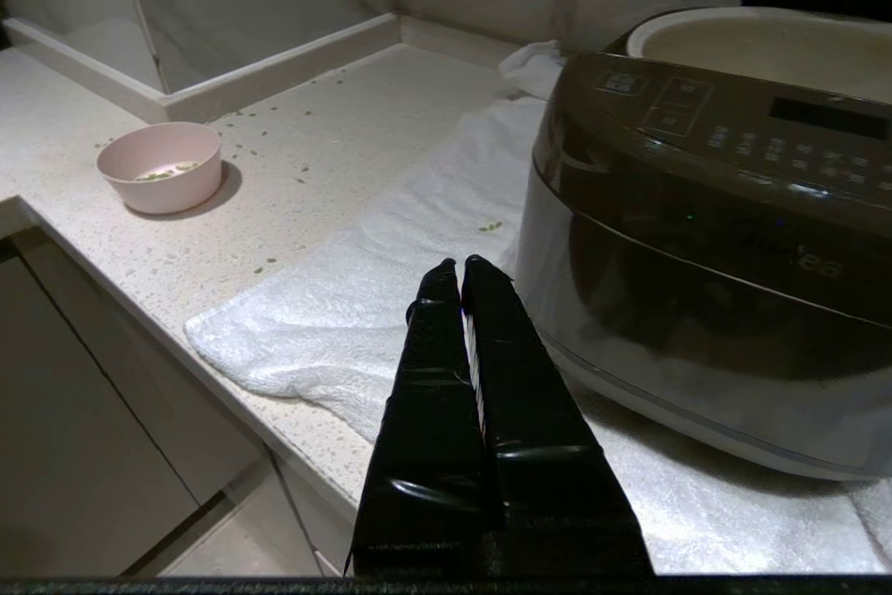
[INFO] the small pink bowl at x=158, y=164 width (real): 119 millimeters
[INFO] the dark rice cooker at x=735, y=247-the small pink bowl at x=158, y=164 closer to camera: the dark rice cooker
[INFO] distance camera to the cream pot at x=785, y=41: 409 millimeters
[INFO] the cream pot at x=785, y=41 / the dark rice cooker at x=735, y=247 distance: 311 millimeters
